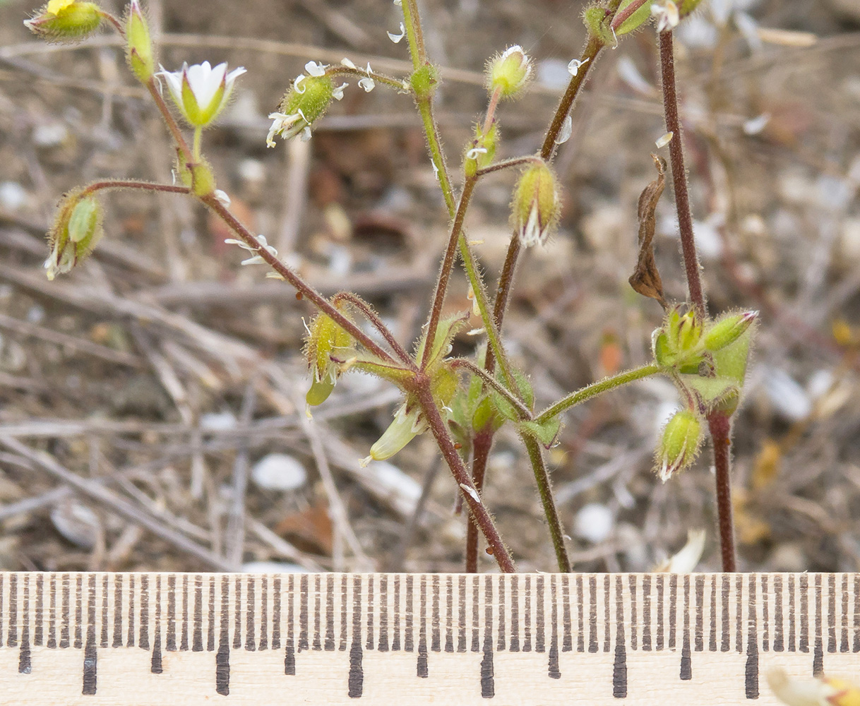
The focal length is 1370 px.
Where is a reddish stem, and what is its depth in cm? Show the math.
Pixel: (679, 173)
Edges: (661, 34), (700, 320)
Size in the image = sqrt((700 - 661)^2 + (320 - 34)^2) = 289 px
Actual size: about 2.2 cm
Depth = focal length * actual size / size in the image = 1370 * 2.2 / 289 = 10.4 cm
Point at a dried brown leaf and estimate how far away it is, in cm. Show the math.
Pixel: (646, 237)
Edges: (646, 296), (654, 154)
Size in the image = sqrt((654 - 646)^2 + (296 - 154)^2) = 142 px
Actual size: about 1.1 cm
Depth = focal length * actual size / size in the image = 1370 * 1.1 / 142 = 10.6 cm
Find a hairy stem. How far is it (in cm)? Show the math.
Pixel: (697, 296)
Edges: (663, 34), (732, 567)
Size in the image = sqrt((732 - 663)^2 + (567 - 34)^2) = 537 px
Actual size: about 4.2 cm
Depth = focal length * actual size / size in the image = 1370 * 4.2 / 537 = 10.7 cm
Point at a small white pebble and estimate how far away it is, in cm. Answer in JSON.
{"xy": [272, 567], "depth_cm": 13.9}
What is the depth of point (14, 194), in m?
0.171
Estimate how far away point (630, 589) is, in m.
0.105
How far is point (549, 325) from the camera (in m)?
0.182
